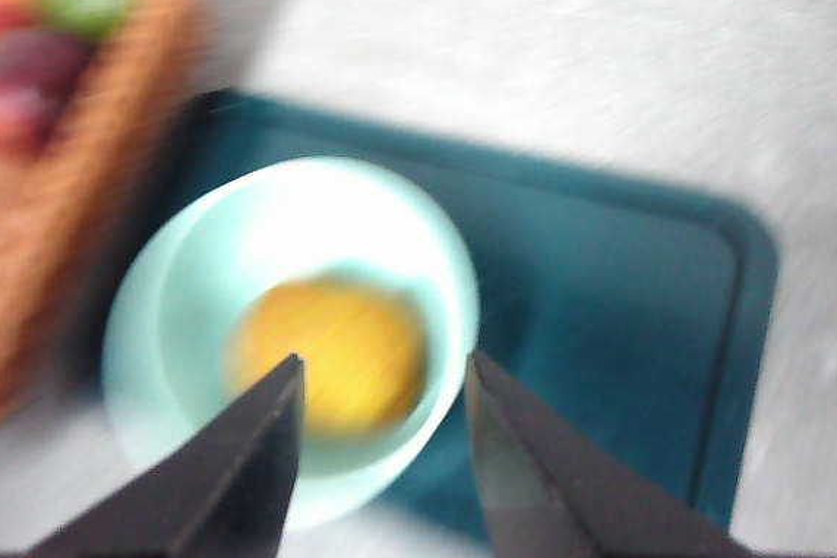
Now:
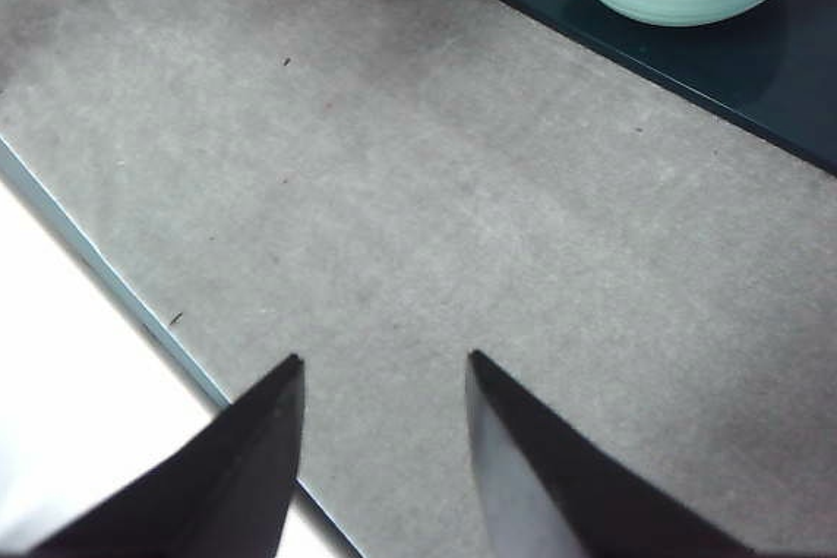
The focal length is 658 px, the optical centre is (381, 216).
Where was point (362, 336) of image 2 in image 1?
out of view
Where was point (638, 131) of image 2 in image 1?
out of view
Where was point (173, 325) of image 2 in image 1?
out of view
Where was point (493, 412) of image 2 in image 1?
on the gripper
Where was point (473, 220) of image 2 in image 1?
out of view
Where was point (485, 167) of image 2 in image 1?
out of view
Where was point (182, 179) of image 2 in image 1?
out of view
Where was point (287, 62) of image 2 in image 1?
out of view
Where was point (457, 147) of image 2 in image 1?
out of view
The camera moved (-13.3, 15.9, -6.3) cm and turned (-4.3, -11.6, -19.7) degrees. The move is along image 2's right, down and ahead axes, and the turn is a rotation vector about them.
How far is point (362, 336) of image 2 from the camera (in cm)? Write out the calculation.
Same point in image 1: out of view, so can't triangulate
Estimated depth: about 31.5 cm
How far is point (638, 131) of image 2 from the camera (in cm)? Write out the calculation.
Same point in image 1: out of view, so can't triangulate
Estimated depth: about 31.4 cm
